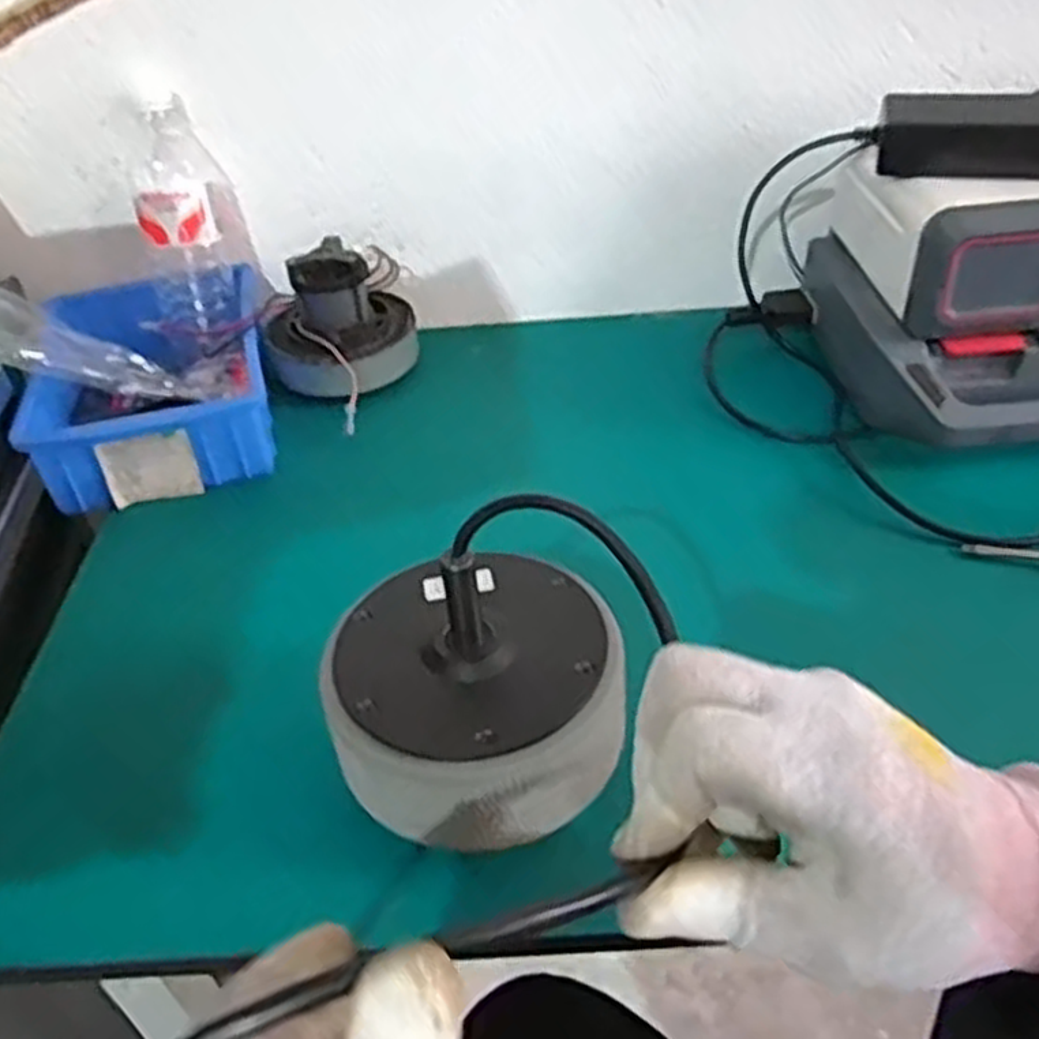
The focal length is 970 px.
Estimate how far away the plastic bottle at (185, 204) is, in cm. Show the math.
Edge pixels: (168, 92), (198, 341)
Real size ≈ 20.6 cm
Size in the image = √((198 - 168)² + (341 - 92)²) = 251 px
Distance from the camera = focal length × real size / size in the image = 970 × 20.6 / 251 = 79.6 cm
